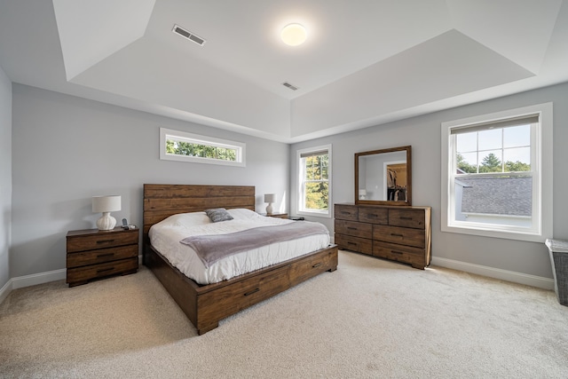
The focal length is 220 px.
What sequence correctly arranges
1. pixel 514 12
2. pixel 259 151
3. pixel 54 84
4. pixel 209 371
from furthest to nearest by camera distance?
pixel 259 151 → pixel 54 84 → pixel 514 12 → pixel 209 371

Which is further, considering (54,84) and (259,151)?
(259,151)

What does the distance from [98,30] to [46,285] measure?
3.06 meters

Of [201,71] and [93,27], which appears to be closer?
[93,27]

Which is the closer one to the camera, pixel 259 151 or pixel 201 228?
pixel 201 228

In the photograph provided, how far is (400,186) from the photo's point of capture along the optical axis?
391 cm

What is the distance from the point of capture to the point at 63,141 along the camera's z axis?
296 cm

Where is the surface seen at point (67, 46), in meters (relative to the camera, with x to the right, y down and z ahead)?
(-2.13, -1.40, 2.14)

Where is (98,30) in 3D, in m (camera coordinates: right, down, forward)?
(-1.91, -1.64, 2.25)

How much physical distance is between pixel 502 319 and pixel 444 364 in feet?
3.56

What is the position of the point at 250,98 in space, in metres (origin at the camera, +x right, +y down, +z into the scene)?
(-0.64, -1.73, 4.17)

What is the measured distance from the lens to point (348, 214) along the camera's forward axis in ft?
13.8

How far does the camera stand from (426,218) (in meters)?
3.34

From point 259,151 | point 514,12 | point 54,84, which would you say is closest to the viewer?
point 514,12

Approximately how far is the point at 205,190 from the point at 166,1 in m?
2.75

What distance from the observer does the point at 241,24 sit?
2598 millimetres

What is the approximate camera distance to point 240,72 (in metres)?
3.66

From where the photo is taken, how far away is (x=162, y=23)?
2.60m

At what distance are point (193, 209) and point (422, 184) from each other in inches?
160

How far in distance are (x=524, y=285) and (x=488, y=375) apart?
7.22 feet

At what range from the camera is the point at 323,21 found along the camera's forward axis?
8.37 ft

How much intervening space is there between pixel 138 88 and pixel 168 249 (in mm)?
2276

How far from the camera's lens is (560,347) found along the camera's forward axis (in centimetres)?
169
